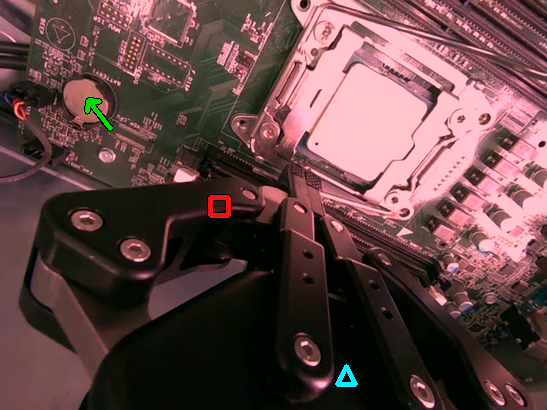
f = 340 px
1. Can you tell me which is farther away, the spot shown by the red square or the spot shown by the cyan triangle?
spot shown by the red square
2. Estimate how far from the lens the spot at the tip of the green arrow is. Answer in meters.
0.149
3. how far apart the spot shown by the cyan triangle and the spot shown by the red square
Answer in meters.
0.055
